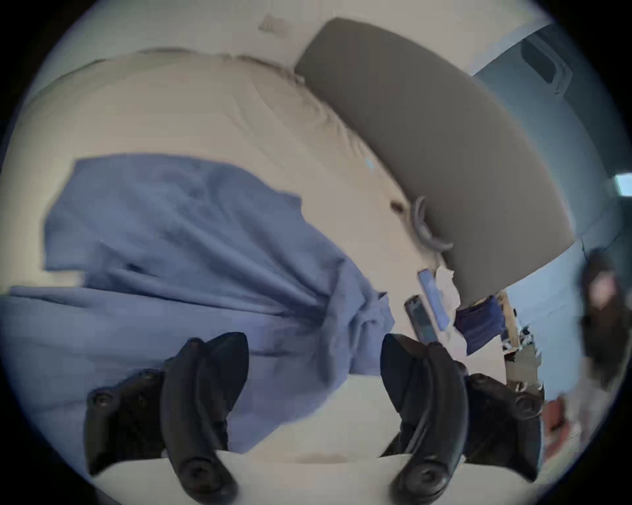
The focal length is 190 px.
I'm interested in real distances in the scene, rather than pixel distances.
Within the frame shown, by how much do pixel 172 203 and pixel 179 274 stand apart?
0.081 metres

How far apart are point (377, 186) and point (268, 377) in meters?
0.523

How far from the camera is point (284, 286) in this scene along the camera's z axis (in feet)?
0.619

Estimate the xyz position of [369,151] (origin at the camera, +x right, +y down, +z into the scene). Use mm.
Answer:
(197, -380, 617)

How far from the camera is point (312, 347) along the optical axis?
0.187 metres

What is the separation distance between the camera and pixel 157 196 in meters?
0.153

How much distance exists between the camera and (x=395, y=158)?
57.0 centimetres

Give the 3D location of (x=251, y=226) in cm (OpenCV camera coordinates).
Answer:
(-7.7, -3.2, 21.3)

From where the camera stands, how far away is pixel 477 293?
1.502 ft

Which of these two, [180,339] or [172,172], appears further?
[172,172]

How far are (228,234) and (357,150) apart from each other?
55.6 centimetres

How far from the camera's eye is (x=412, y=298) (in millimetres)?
341

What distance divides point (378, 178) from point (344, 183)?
21.7 centimetres

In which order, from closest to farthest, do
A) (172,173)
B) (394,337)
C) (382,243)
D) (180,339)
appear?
(394,337) < (180,339) < (172,173) < (382,243)

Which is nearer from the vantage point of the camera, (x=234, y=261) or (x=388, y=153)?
(x=234, y=261)

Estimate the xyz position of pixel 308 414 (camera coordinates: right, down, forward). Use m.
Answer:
(-0.009, 0.169, 0.149)

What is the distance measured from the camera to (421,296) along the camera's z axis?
36.9 cm

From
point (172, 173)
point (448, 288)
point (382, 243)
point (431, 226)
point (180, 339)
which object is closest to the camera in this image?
point (180, 339)

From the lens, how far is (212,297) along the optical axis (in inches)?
6.13

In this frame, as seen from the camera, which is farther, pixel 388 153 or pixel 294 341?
pixel 388 153

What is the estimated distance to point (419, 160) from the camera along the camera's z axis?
51.1 centimetres

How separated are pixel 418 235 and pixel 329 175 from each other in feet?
0.977

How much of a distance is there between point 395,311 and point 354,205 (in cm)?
22.2
